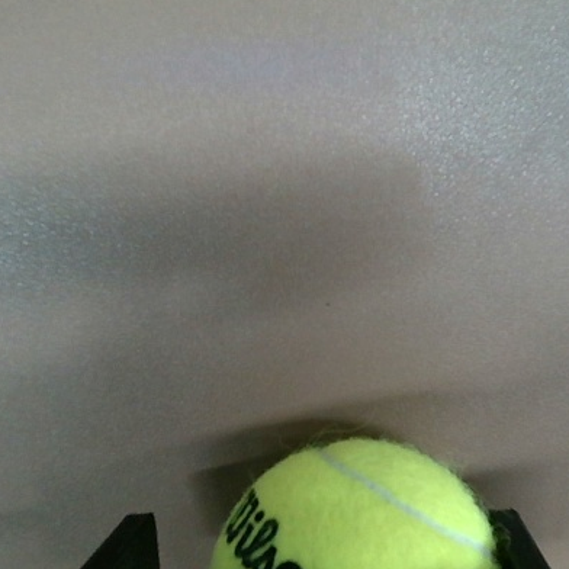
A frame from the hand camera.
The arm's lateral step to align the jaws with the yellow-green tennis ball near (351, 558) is 0.9 cm right.
